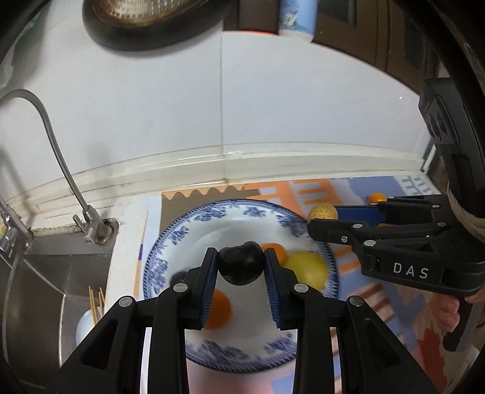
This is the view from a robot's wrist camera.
[request] Would cropping away the left half of this picture keep the tall faucet at pixel [96, 230] in view?
[reply] no
[request] Which is nearer the left edge of the frame, the tall faucet at pixel [96, 230] or the yellow fruit at pixel [309, 267]?
[reply] the tall faucet
[request] Suppose someone stood far beyond both objects, looking straight back toward the camera. Which would be farther from them, the yellow fruit at pixel [309, 267] or the small dark fruit at pixel [239, 264]?
[reply] the small dark fruit
